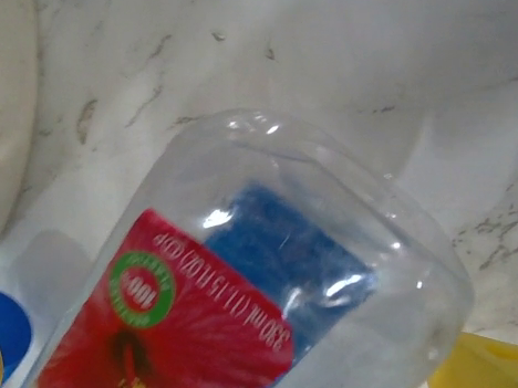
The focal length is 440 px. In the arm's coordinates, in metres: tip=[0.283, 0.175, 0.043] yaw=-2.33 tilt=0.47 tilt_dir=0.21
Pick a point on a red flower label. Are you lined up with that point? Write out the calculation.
Red flower label: at (174, 336)
Spot straight below the gripper: (215, 353)
Offset right in the picture ≈ 0.001 m
Offset up in the picture ≈ 0.015 m
Picture right, in the arm's axes = (cos(yaw), sin(yaw)) = (cos(-2.33), sin(-2.33)) = (-0.688, -0.725)
Picture up, in the arm's axes = (-sin(yaw), cos(yaw)) = (0.725, -0.688)
Move = offset right × picture right + offset up × picture up = 0.001 × (-0.688, -0.725) + 0.015 × (0.725, -0.688) = (0.010, -0.011) m
New position = tip + move = (0.283, 0.175) + (0.010, -0.011) = (0.293, 0.164) m
Length of the move = √(0.010² + (-0.011)²) = 0.015 m
Lined up (within 0.02 m)? 0.015 < 0.02, so yes
